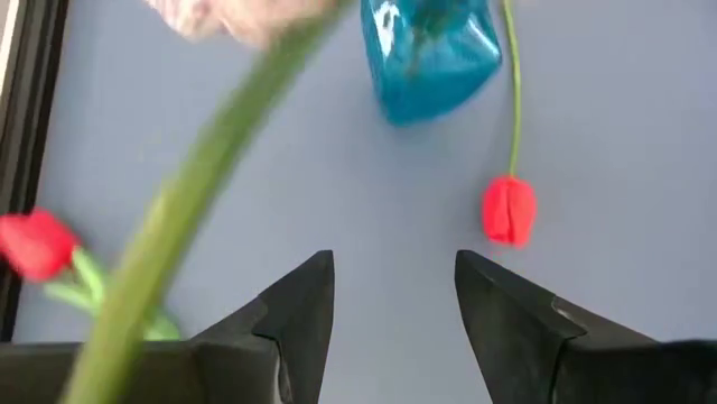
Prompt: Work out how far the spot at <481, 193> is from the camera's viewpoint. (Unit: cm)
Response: The spot at <481, 193> appears at a camera distance of 27.8cm.

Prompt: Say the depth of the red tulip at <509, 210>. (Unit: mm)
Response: In this image, the depth of the red tulip at <509, 210> is roughly 249mm.

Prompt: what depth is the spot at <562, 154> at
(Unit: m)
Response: The spot at <562, 154> is at a depth of 0.284m.

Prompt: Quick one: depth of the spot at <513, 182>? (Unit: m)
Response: The spot at <513, 182> appears at a camera distance of 0.252m.

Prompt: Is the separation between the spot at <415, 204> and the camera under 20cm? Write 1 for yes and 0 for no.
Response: 0

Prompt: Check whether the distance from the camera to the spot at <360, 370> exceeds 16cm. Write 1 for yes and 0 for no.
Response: 1

